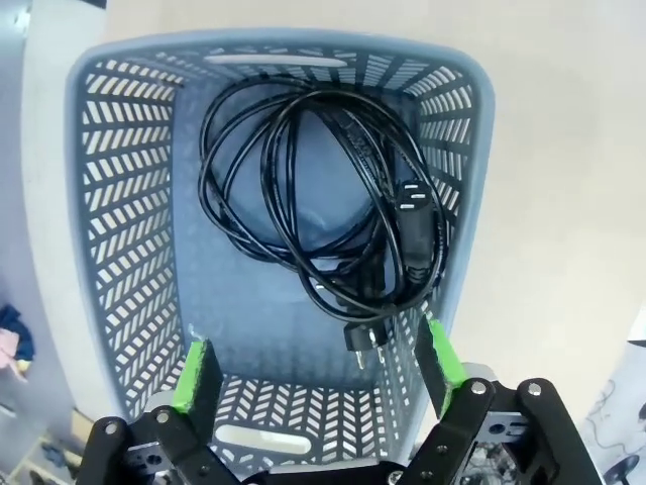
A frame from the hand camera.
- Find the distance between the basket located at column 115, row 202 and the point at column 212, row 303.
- About 0.148m
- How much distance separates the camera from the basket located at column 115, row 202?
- About 0.220m
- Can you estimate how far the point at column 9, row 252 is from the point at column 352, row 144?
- About 1.920m
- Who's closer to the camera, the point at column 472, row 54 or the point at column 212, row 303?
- The point at column 472, row 54
